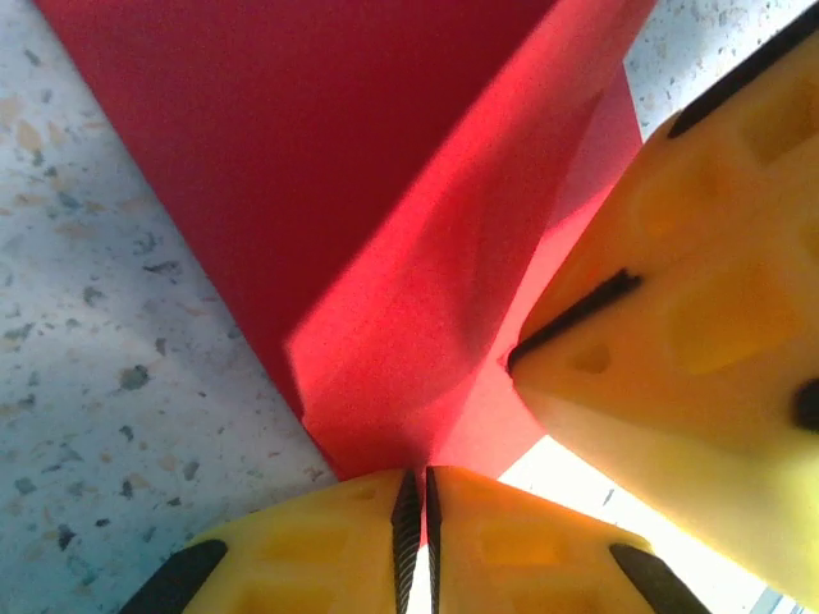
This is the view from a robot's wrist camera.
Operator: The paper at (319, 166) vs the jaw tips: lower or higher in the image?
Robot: higher
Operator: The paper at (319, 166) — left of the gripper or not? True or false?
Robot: true
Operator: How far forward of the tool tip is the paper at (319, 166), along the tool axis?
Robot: around 1 centimeter
